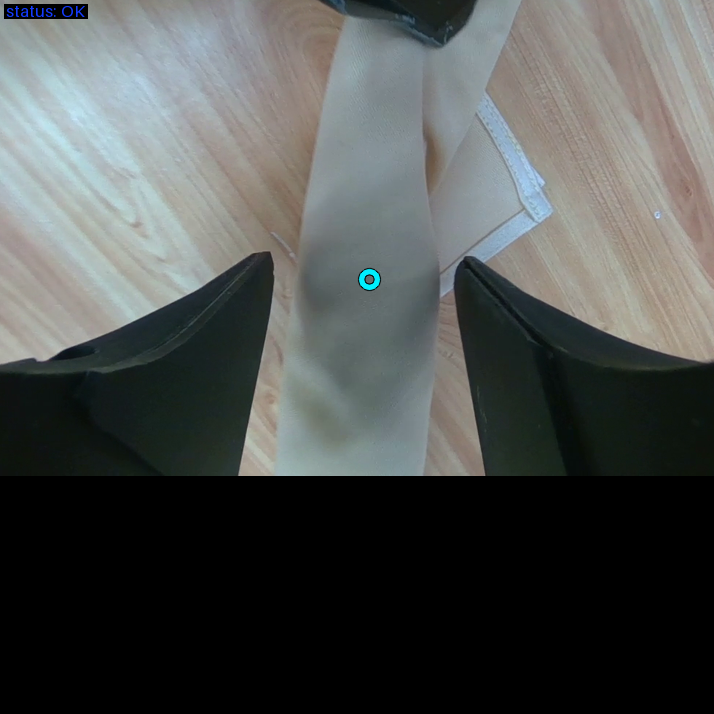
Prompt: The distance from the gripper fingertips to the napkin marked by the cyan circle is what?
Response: 1.9cm

